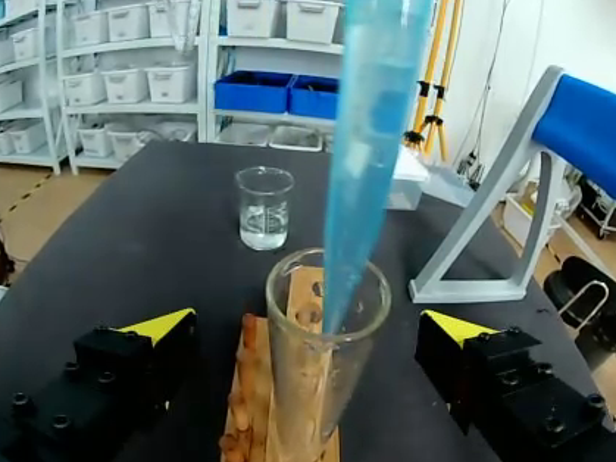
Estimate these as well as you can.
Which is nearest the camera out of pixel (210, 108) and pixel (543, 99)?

pixel (543, 99)

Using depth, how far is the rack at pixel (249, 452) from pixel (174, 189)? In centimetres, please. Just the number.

40.4

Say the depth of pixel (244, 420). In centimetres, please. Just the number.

16.9

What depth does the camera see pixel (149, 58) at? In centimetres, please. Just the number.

179.3

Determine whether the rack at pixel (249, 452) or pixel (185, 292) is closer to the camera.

rack at pixel (249, 452)

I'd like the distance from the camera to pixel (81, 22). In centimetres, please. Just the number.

127.5

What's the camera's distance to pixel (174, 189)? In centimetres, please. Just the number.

46.2

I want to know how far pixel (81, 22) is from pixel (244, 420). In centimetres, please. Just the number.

234.0

